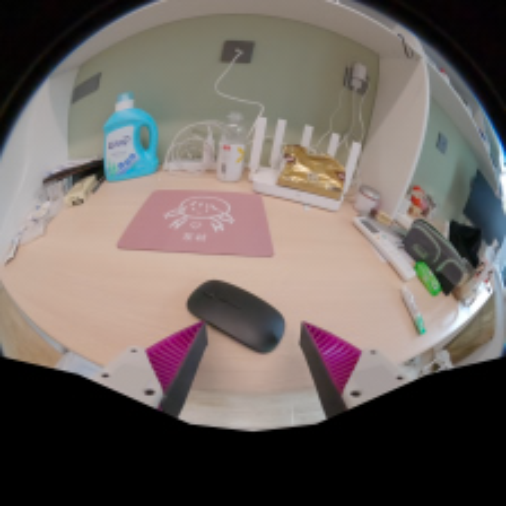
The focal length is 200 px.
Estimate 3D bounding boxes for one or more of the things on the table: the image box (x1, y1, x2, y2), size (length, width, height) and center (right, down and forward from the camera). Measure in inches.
- black computer mouse: [187, 280, 285, 352]; [4.2, 2.0, 0.9]; [-0.7, 2.7, 8.2] in

